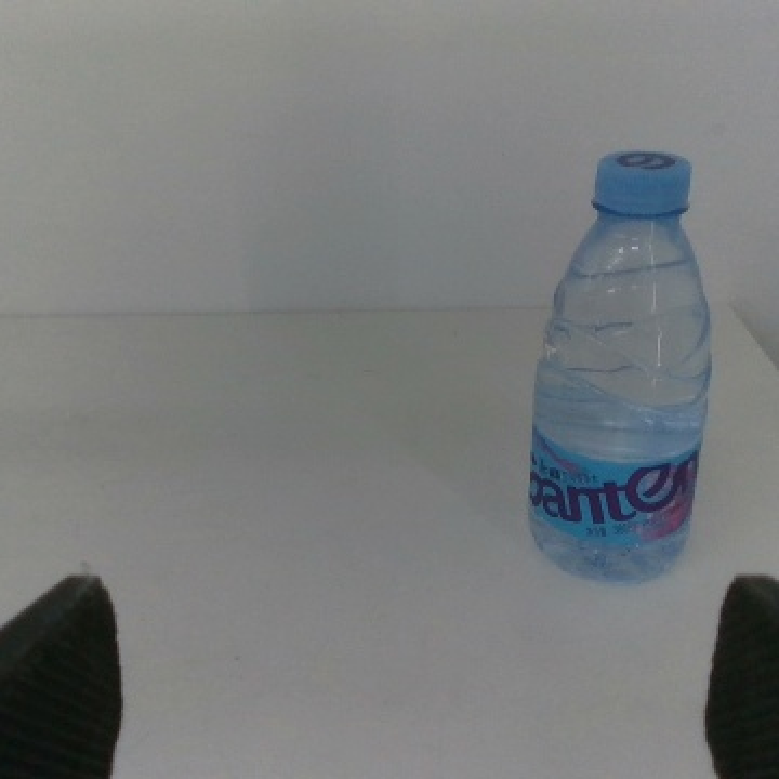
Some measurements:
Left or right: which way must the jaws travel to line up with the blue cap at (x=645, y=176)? right
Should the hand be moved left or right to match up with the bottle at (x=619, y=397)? right
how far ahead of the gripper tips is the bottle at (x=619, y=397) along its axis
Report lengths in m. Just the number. 0.242
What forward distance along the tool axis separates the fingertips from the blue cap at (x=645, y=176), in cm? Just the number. 24.1
